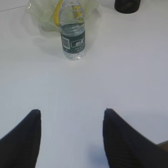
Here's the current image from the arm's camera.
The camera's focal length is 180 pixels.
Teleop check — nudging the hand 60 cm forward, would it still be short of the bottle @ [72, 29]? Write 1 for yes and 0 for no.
0

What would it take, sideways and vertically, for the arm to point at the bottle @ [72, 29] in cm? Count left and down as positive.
(-0.5, -2.4)

